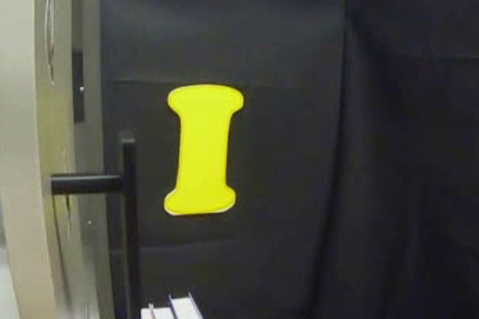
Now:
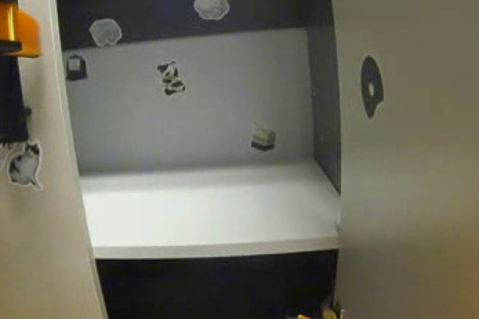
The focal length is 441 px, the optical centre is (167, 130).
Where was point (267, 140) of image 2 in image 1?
hidden
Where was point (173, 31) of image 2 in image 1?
out of view
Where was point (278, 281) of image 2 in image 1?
out of view
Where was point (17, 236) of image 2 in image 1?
out of view
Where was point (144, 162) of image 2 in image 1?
out of view
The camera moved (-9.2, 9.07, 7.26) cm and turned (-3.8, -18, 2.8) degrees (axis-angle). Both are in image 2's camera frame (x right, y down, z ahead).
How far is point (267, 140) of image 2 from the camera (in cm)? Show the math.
Match in image 1: hidden, so can't triangulate
Estimated depth ~ 54.8 cm
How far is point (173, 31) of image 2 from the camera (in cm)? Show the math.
Match in image 1: out of view, so can't triangulate
Estimated depth ~ 53.8 cm
